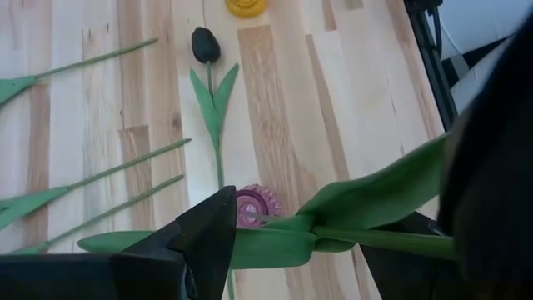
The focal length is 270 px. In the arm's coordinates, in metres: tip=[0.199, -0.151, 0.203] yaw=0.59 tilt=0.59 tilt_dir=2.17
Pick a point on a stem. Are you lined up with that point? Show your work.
Stem: at (383, 242)
Spot straight below the gripper: (280, 212)
Gap right in the image ≈ 0.024 m
Gap up in the image ≈ -0.015 m
Image right, in the arm's axes = (cos(yaw), sin(yaw)) = (cos(0.59), sin(0.59)) = (0.831, 0.556)
Image up, in the arm's axes = (-sin(yaw), cos(yaw)) = (-0.556, 0.831)
Move = gap right × image right + gap up × image up = 0.024 × (0.831, 0.556) + (-0.015) × (-0.556, 0.831) = (0.028, 0.001) m
New position = tip + move = (0.199, -0.151) + (0.028, 0.001) = (0.227, -0.150) m
Length of the move = √(0.028² + 0.001²) = 0.028 m
Lined up (within 0.02 m)? 0.028 ≥ 0.02, so no
